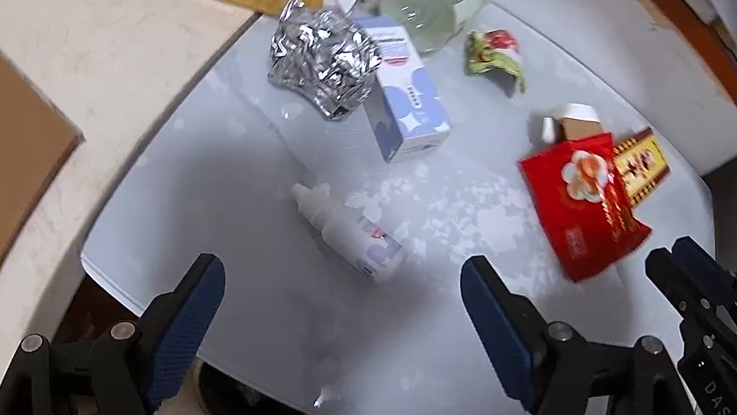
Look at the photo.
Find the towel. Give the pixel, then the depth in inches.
Not found.
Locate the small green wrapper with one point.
[495, 53]
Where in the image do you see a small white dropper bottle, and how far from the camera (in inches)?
[354, 235], 7.1 in
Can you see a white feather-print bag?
No.
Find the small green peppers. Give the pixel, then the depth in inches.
Not in frame.
